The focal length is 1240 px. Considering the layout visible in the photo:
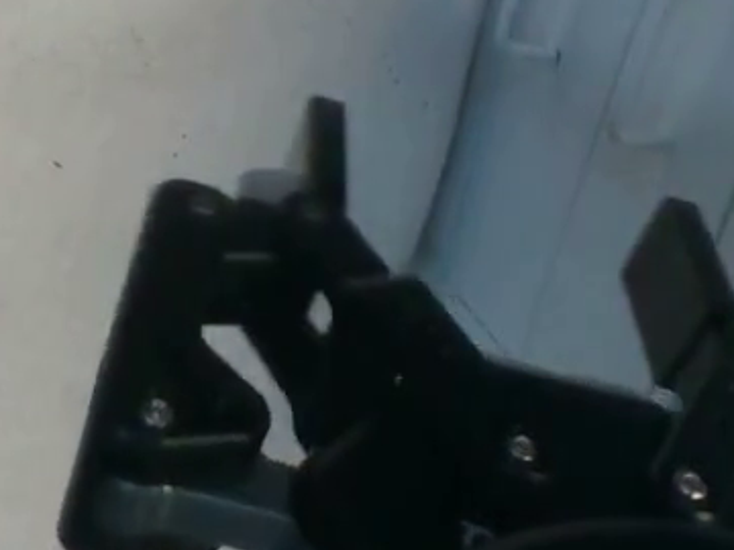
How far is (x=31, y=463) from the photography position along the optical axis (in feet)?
1.884

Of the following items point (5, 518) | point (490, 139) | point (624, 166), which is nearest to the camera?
point (624, 166)

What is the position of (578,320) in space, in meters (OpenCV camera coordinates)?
(0.083, 0.018, 0.491)

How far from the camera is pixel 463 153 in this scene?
562 millimetres

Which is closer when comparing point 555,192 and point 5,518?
point 555,192

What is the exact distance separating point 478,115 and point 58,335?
20.8cm

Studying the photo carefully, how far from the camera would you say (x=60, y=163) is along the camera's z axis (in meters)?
0.499

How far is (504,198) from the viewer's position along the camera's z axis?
53.5 cm

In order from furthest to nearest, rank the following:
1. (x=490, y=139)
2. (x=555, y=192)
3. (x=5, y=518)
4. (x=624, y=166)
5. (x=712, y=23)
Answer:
(x=5, y=518) > (x=490, y=139) > (x=555, y=192) > (x=624, y=166) > (x=712, y=23)

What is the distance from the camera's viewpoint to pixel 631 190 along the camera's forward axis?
45.9 cm

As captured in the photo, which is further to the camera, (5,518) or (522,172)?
(5,518)

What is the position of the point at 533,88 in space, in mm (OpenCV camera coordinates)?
(67, -75, 513)

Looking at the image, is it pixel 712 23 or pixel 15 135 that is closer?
pixel 712 23

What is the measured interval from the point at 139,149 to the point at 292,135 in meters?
0.066

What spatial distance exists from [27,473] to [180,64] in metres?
0.212

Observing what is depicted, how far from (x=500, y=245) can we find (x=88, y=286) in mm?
179

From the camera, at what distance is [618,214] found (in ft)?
1.529

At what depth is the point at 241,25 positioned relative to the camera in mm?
498

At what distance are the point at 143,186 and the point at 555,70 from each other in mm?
174

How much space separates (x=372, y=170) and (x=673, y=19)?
0.162 metres

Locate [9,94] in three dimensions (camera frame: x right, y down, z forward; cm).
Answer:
(-13.6, -6.8, 47.6)

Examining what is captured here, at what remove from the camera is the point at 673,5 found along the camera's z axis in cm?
43.7

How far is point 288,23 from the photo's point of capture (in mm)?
506
